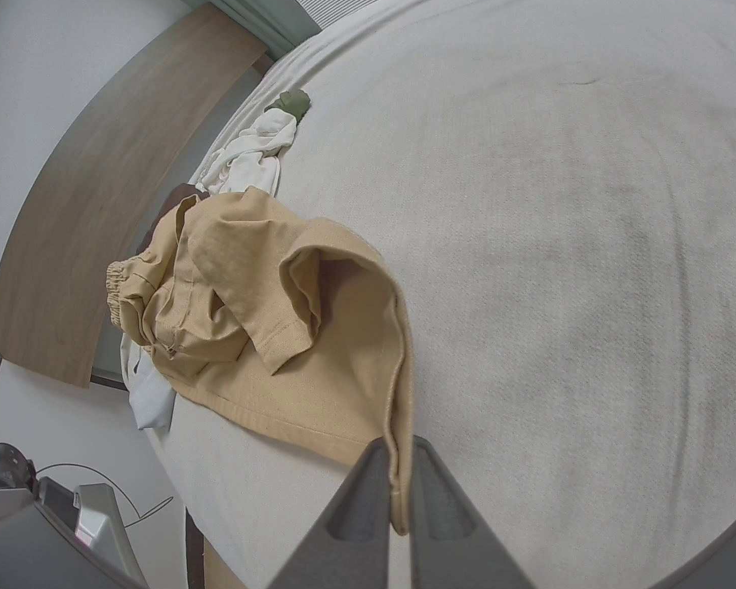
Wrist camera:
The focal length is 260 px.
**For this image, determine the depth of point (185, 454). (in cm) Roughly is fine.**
25 centimeters

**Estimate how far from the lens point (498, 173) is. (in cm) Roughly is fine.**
14 centimeters

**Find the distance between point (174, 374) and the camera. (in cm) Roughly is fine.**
27 centimeters

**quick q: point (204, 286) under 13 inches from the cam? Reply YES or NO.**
YES

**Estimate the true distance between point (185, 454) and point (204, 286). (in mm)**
226 millimeters

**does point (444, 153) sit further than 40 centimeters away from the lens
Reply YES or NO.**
NO

